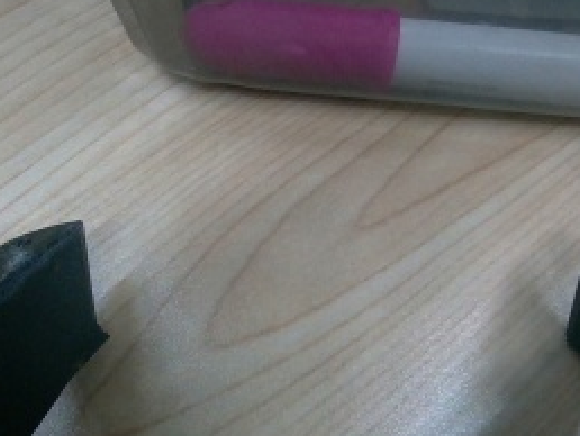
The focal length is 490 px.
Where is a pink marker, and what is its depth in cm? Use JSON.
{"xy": [270, 41], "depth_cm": 10.5}
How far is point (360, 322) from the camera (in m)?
0.100
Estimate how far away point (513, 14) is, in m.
0.102
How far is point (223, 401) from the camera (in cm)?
9.4
